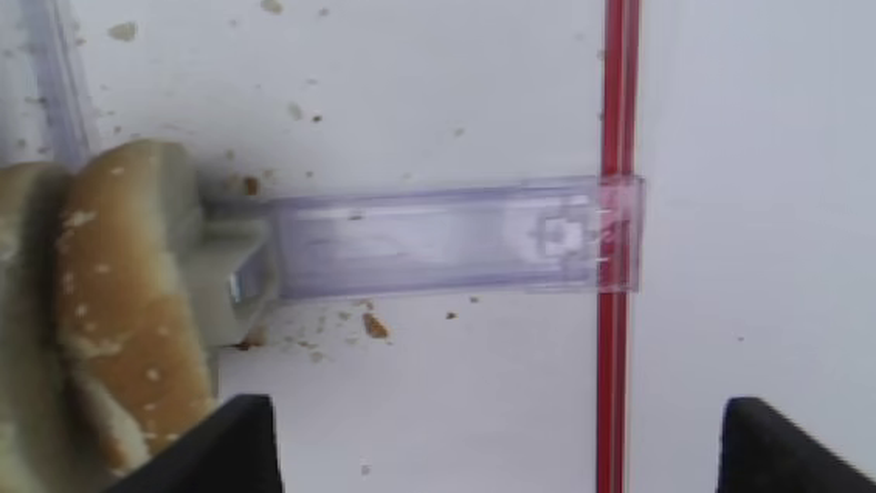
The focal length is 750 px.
In the wrist camera image, what side-to-side and up-down translation aligns the tool tip with the sesame bun at [132, 216]? No need to be exact.
=> Left by 77 mm, up by 21 mm.
Give me the depth of the sesame bun at [132, 216]. No need to be exact.
=> Around 160 mm.
